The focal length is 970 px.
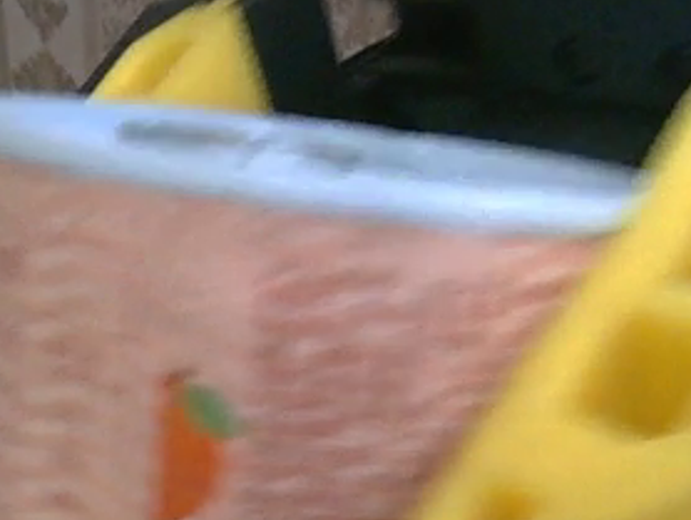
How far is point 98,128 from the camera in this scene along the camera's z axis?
0.270 ft

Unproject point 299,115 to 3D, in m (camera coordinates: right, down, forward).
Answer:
(-0.007, -0.021, 0.147)

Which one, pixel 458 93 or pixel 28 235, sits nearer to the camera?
pixel 28 235

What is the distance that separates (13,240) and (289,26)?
74mm

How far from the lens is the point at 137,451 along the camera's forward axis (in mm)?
75

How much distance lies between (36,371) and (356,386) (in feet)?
0.09

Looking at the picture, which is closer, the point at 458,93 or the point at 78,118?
the point at 78,118

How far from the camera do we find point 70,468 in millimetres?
78

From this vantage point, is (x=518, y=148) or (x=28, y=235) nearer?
(x=28, y=235)

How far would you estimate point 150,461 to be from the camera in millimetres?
75

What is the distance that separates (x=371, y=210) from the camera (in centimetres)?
7.0

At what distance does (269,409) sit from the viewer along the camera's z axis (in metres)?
0.07

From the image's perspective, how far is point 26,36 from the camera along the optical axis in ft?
2.77

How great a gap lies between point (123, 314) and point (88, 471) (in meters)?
0.01

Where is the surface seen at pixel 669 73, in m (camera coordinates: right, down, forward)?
(0.039, -0.022, 0.118)

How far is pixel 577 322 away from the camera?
7.5 cm

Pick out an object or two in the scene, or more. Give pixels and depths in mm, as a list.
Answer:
- can (197, 493): 74 mm
